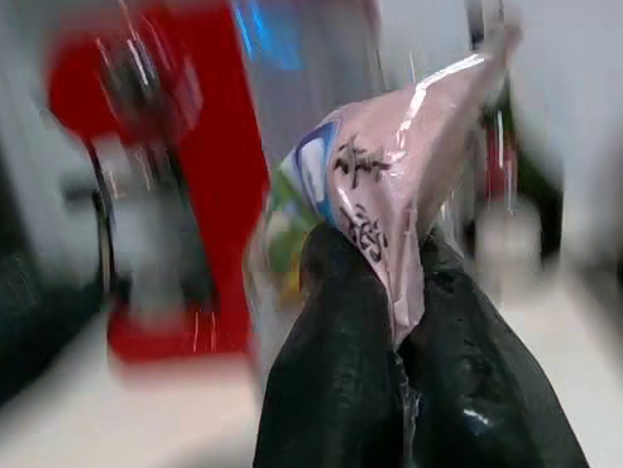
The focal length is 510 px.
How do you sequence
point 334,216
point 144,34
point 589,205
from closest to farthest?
point 334,216 < point 144,34 < point 589,205

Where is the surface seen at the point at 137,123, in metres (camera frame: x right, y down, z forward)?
(-0.127, -0.081, 0.373)

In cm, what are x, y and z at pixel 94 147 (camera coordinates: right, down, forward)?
(-17.4, -7.0, 41.4)

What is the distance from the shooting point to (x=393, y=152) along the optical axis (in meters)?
0.072

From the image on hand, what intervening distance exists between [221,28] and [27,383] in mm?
334

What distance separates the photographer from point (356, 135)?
0.260 feet

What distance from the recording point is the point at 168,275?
454 mm

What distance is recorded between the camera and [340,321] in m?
0.063

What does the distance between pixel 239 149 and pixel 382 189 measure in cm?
29.6

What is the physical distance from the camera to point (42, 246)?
0.697 meters

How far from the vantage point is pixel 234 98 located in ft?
1.138

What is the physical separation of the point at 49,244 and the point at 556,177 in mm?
626

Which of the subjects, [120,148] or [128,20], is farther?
[120,148]

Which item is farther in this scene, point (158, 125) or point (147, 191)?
point (147, 191)

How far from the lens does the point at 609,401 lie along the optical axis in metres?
0.262

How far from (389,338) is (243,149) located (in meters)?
0.307

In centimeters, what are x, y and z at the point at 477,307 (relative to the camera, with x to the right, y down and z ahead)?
(2.1, 0.9, 6.5)

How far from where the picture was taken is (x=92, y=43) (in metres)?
0.360

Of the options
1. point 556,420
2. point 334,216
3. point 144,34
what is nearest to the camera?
point 556,420

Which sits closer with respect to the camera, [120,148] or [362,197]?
[362,197]

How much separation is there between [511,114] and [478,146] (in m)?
0.041

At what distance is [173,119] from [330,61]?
0.391 feet

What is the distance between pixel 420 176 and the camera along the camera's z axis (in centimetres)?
6.9
